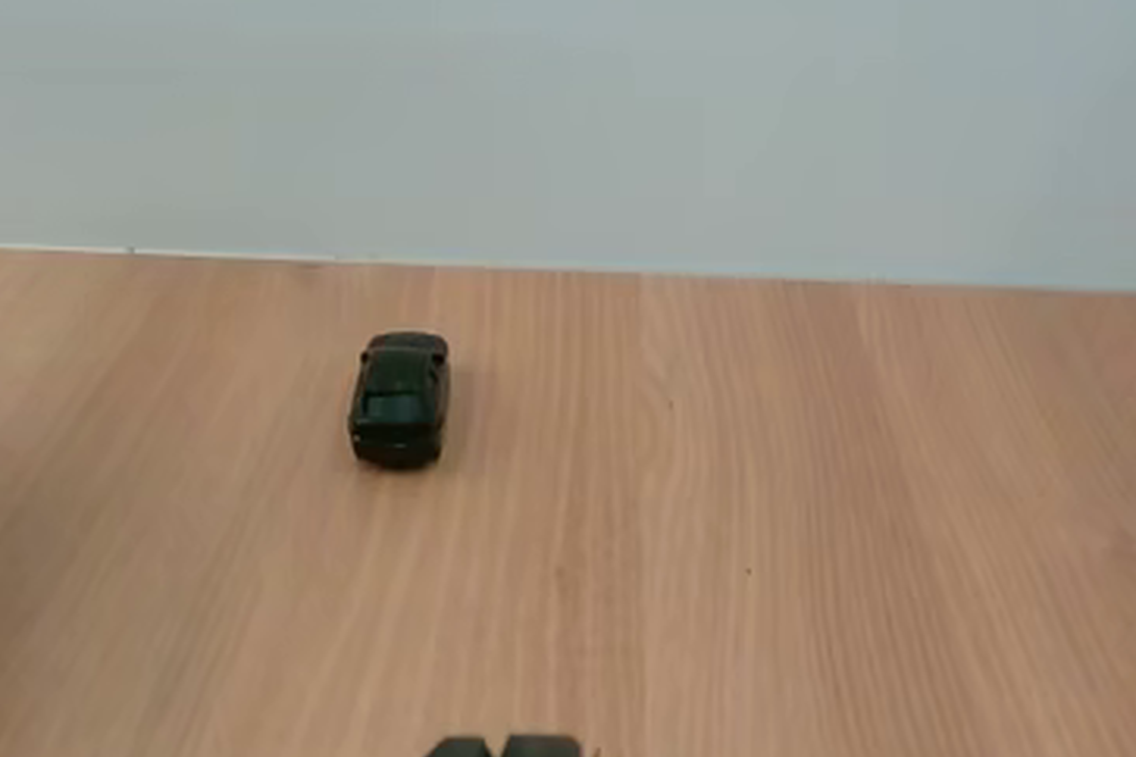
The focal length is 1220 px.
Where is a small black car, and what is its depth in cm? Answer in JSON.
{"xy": [402, 370], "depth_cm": 37.9}
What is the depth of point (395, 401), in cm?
36.6
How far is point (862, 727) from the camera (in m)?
0.29
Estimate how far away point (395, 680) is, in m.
0.30
